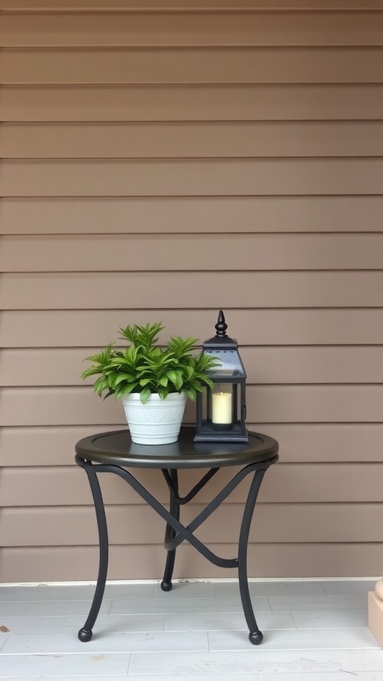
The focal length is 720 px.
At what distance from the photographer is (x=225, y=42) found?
288cm

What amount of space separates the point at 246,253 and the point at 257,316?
0.84 ft

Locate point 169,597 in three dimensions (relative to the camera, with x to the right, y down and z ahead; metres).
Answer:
(-0.09, 0.98, 2.73)

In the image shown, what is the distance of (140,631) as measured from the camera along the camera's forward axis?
7.96 ft

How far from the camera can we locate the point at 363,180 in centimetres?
291

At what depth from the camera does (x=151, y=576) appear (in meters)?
2.88

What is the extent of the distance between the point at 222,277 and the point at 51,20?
47.8 inches

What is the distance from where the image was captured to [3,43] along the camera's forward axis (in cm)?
285

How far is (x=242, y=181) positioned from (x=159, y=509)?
135 centimetres

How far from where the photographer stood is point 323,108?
9.52 ft

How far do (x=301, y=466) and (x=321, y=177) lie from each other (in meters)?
1.16

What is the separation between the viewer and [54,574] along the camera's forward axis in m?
2.87

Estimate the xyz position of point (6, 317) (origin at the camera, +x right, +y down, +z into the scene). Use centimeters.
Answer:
(-74, -9, 287)

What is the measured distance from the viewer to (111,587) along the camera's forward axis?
2836 millimetres

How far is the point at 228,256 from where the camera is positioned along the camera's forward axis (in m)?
2.89

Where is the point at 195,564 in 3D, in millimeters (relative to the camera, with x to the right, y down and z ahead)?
(15, 896, 2877)

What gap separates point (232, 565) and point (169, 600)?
46 centimetres

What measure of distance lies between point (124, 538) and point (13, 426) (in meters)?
0.63
